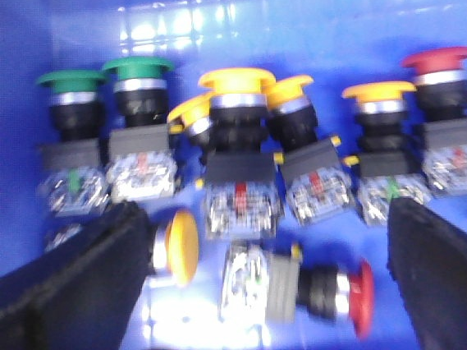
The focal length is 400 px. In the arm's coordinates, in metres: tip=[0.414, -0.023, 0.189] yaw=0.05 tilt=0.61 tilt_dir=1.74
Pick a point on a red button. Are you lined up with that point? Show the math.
Red button: pixel (328, 287)
Spot straight below the gripper: (271, 245)
Error right in the image ≈ 0.030 m
Error up in the image ≈ -0.020 m
Image right, in the arm's axes = (cos(yaw), sin(yaw)) = (cos(0.05), sin(0.05)) = (0.999, 0.050)
Image up, in the arm's axes = (-sin(yaw), cos(yaw)) = (-0.050, 0.999)
Move = error right × image right + error up × image up = 0.030 × (0.999, 0.050) + (-0.020) × (-0.050, 0.999) = (0.031, -0.018) m
Target = tip + move = (0.414, -0.023) + (0.031, -0.018) = (0.445, -0.041) m
Length of the move = √(0.031² + (-0.018)²) = 0.036 m
Lined up (within 0.02 m)? 0.036 ≥ 0.02, so no
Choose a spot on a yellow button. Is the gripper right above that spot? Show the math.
Yellow button: pixel (177, 247)
Spot straight below the gripper: (271, 245)
Error right in the image ≈ -0.047 m
Error up in the image ≈ -0.002 m
Image right, in the arm's axes = (cos(yaw), sin(yaw)) = (cos(0.05), sin(0.05)) = (0.999, 0.050)
Image up, in the arm's axes = (-sin(yaw), cos(yaw)) = (-0.050, 0.999)
Move = error right × image right + error up × image up = -0.047 × (0.999, 0.050) + (-0.002) × (-0.050, 0.999) = (-0.047, -0.004) m
Target = tip + move = (0.414, -0.023) + (-0.047, -0.004) = (0.367, -0.027) m
Length of the move = √((-0.047)² + (-0.004)²) = 0.047 m
Lined up (within 0.02 m)? 0.047 ≥ 0.02, so no
